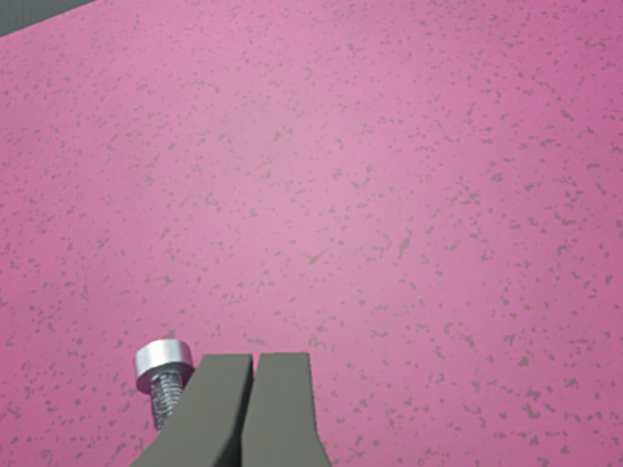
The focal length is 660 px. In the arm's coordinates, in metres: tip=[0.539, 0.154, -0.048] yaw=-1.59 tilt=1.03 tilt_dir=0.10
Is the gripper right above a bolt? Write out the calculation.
Bolt: at (163, 373)
Spot straight below the gripper: (303, 464)
Error right in the picture ≈ -0.026 m
Error up in the picture ≈ 0.016 m
Picture right, in the arm's axes = (cos(yaw), sin(yaw)) = (cos(-1.59), sin(-1.59)) = (-0.019, -1.000)
Picture up, in the arm's axes = (-sin(yaw), cos(yaw)) = (1.000, -0.019)
Move = error right × picture right + error up × picture up = -0.026 × (-0.019, -1.000) + 0.016 × (1.000, -0.019) = (0.016, 0.026) m
New position = tip + move = (0.539, 0.154) + (0.016, 0.026) = (0.555, 0.180) m
Distance to move = √(0.016² + 0.026²) = 0.031 m
Lined up (within 0.02 m)? 0.031 ≥ 0.02, so no
